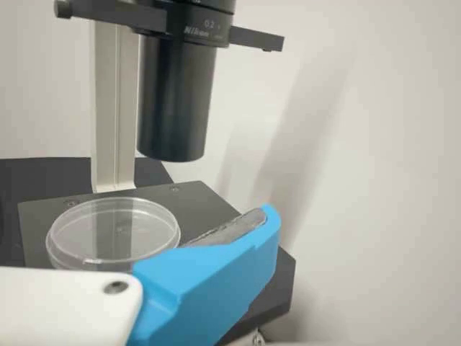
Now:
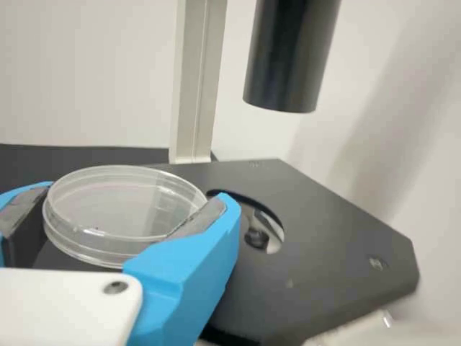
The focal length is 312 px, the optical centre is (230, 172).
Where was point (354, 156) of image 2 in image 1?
[270, 175]
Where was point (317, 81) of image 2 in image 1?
[200, 133]
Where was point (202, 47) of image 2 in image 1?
[116, 81]
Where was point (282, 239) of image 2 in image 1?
hidden
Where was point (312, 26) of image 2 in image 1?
[186, 90]
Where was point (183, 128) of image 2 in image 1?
[104, 157]
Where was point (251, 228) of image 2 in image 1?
hidden
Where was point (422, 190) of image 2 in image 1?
[317, 210]
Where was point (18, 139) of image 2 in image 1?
out of view
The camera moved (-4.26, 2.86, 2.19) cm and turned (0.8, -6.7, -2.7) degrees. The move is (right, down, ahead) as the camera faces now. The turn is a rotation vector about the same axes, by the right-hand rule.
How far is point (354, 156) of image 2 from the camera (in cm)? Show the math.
Same point in image 1: (270, 175)
Lens distortion: small
Corrected for the turn = (270, 175) rotated by (-0.8, 6.7, 2.7) degrees = (308, 182)
Disparity in x = 308 - 354 = -46 px
Pixels from centre = 308 - 230 = 78 px
Depth = (focal length × move right - pixels from centre × move ahead) / disparity = (312 × (-4.26) - 78 × 2.19) / (-46) = (-1329.12 - 170.82) / (-46) = -1499.94 / (-46) = 32.6 cm
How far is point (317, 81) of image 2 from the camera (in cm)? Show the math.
Same point in image 1: (200, 133)
Lens distortion: small
Corrected for the turn = (200, 133) rotated by (-0.8, 6.7, 2.7) degrees = (238, 137)
Disparity in x = 238 - 317 = -79 px
Pixels from centre = 238 - 230 = 8 px
Depth = (focal length × move right - pixels from centre × move ahead) / disparity = (312 × (-4.26) - 8 × 2.19) / (-79) = (-1329.12 - 17.52) / (-79) = -1346.64 / (-79) = 17.0 cm
